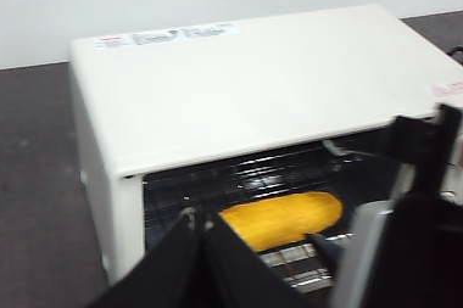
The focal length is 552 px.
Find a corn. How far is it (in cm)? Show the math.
Position in the image: (279, 220)
Edges: (278, 197), (288, 244)
Span in the image = sqrt((288 - 278)^2 + (244 - 197)^2) = 48 px
Physical span: about 4.2 cm
Distance from the camera = focal length * physical span / span in the image = 552 * 4.2 / 48 = 48.3 cm
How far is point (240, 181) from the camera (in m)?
0.61
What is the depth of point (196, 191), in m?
0.60
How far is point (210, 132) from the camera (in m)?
0.43
